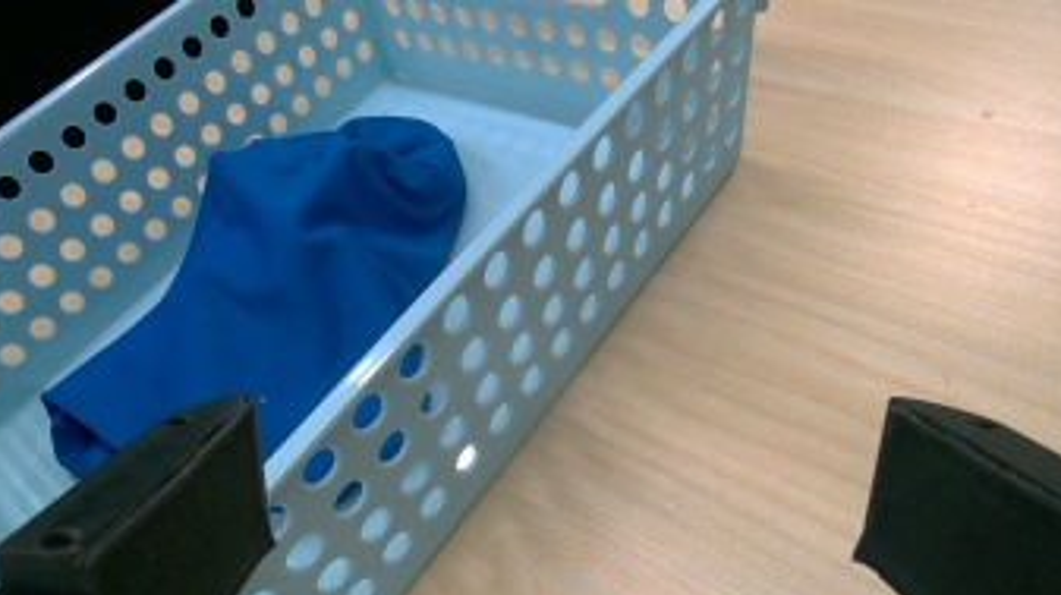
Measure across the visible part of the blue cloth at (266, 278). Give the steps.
True size ≈ 18.2 cm
Opposite edges: (84, 474), (415, 120)
Apparent size = √((415 - 84)² + (474 - 120)²) = 485 px
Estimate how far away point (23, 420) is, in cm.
27.2
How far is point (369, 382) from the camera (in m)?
0.133
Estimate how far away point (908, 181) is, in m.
0.235
